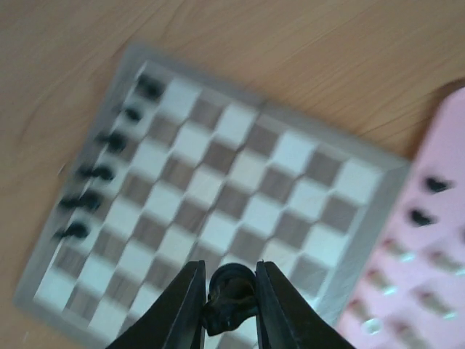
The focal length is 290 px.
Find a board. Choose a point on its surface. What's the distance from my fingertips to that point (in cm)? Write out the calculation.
Where the fingertips would meet: at (231, 278), depth ≈ 9.5 cm
Board: at (194, 169), depth ≈ 26.3 cm
Ahead = object depth − fingertip depth = 26.3 − 9.5 = 16.8 cm
Right of the fingertips ≈ -3.3 cm
Down from the fingertips ≈ -4.1 cm
Distance = √(ahead² + right² + down²) = √(16.8² + (-3.3)² + (-4.1)²) = 17.6 cm
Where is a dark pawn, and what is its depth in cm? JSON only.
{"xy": [76, 229], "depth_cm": 27.1}
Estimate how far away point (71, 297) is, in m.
0.27
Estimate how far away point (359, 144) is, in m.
0.25
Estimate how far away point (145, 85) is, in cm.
27.1
